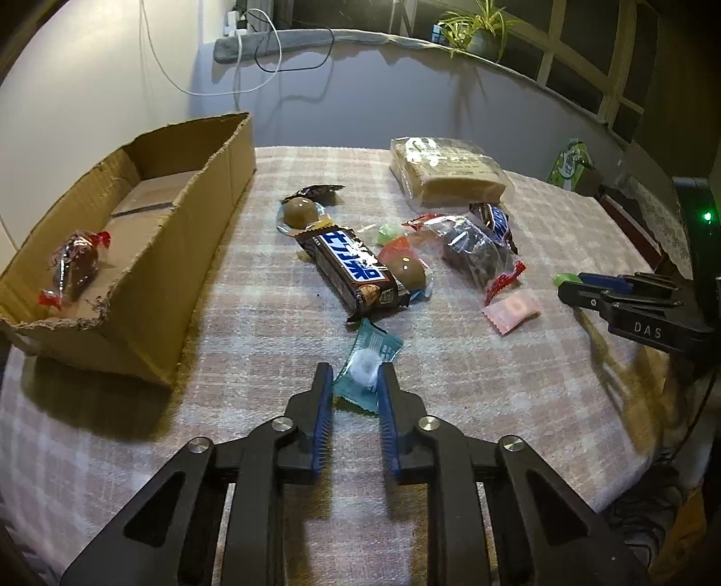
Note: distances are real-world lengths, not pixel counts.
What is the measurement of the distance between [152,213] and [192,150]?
93 mm

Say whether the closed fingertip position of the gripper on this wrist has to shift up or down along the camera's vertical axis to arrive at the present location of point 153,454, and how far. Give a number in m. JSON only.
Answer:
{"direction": "down", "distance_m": 0.037}

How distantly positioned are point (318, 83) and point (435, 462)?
756mm

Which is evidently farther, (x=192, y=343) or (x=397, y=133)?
(x=397, y=133)

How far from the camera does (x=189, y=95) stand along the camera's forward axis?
42.9cm

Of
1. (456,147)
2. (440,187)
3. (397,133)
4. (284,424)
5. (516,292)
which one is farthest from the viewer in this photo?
(397,133)

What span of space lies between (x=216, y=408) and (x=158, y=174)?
294 mm

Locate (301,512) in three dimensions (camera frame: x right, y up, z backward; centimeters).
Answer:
(-2.2, -8.6, -8.7)

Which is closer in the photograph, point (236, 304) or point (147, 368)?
point (147, 368)

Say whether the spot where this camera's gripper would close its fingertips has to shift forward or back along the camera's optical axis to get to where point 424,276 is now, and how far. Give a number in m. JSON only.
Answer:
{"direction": "forward", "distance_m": 0.034}

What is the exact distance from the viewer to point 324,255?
160 millimetres

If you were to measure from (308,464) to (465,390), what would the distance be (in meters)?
0.09

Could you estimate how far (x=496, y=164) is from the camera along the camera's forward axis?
10.18 inches

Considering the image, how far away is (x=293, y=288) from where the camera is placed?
16.1cm

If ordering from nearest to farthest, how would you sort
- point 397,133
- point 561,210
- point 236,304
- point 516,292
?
point 236,304, point 516,292, point 561,210, point 397,133

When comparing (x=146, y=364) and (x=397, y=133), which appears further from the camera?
(x=397, y=133)

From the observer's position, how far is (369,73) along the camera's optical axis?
521 millimetres

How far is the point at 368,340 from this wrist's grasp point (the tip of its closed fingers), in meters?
0.02

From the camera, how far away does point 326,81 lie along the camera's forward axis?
53.2 cm

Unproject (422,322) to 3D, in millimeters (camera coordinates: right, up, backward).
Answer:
(38, -12, -154)

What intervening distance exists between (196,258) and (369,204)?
14.8cm

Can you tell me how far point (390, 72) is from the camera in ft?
1.71

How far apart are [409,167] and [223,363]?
0.719 feet

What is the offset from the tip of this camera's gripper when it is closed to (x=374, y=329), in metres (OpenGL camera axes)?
(0.010, 0.020, -0.012)

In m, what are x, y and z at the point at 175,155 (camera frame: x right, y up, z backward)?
(-0.203, 0.163, -0.235)

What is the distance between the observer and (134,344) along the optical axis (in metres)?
0.08

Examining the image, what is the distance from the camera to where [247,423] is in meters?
0.11
